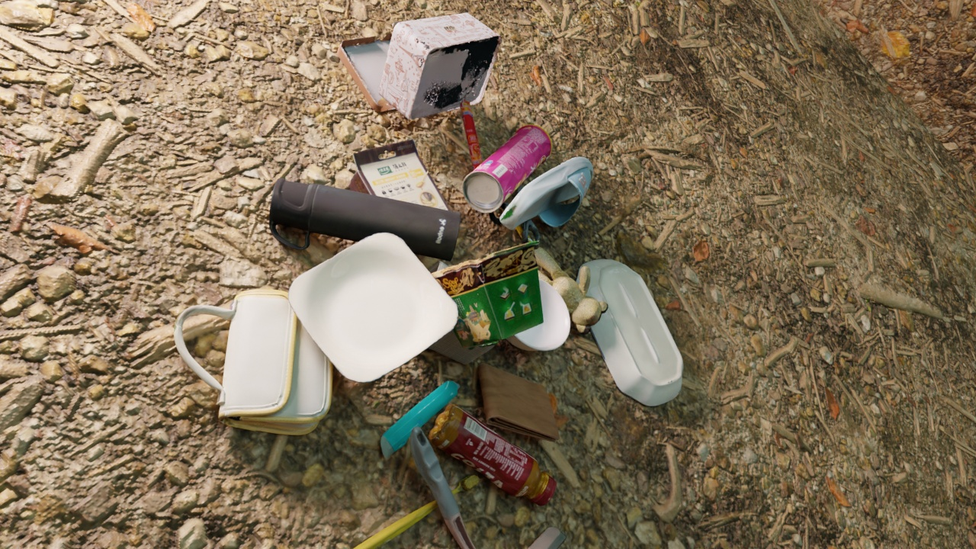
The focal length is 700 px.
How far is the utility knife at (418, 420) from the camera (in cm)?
90.1
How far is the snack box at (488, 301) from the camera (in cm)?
88.1
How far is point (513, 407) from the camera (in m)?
0.951
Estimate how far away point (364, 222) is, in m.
0.897
